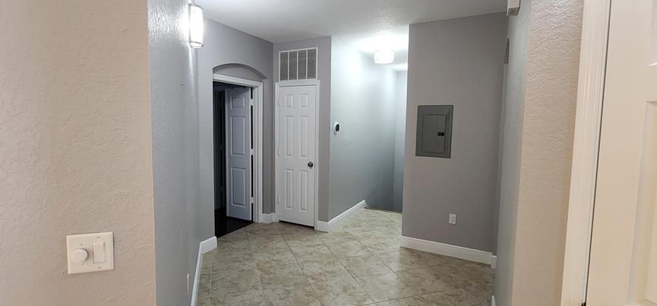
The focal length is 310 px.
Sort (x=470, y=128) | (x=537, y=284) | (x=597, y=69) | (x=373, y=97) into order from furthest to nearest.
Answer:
1. (x=373, y=97)
2. (x=470, y=128)
3. (x=537, y=284)
4. (x=597, y=69)

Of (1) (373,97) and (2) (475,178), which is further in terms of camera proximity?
(1) (373,97)

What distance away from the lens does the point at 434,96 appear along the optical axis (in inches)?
139

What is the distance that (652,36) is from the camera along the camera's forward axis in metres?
0.95

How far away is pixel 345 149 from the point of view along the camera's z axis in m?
4.68

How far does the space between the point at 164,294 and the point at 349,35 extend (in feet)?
11.9

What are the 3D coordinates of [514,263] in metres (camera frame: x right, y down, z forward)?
(0.76, 0.45, 1.34)

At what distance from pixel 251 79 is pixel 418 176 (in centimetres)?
250

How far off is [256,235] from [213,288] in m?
1.32

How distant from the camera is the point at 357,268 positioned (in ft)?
10.6

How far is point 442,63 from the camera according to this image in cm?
348

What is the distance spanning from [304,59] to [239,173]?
1885mm

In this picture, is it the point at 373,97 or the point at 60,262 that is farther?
the point at 373,97

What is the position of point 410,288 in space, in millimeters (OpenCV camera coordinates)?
(730, 1222, 2881)

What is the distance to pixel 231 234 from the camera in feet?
13.3

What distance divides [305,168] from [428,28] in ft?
7.56

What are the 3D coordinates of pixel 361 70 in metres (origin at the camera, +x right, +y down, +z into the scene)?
(0.51, -1.32, 5.02)

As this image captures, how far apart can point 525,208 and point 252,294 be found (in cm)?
222

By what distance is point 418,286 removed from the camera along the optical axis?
2.93 m

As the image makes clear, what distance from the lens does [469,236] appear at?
3.51 metres

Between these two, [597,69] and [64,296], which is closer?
[64,296]

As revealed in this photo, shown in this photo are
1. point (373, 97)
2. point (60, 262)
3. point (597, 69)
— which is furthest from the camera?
point (373, 97)

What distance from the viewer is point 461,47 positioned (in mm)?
3388
